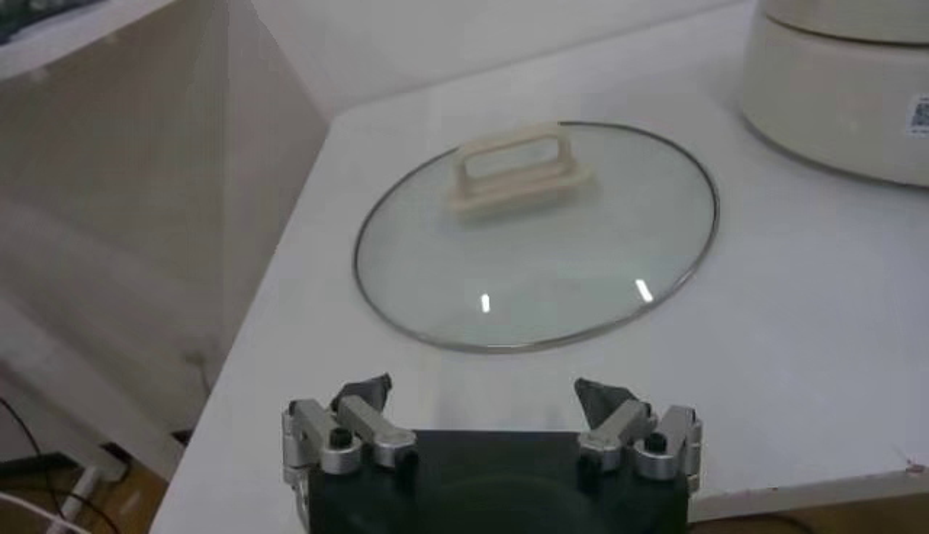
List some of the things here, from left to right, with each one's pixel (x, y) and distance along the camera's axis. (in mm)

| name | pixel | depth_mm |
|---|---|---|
| glass pot lid | [540, 237] | 354 |
| beige kitchen appliance | [844, 84] | 287 |

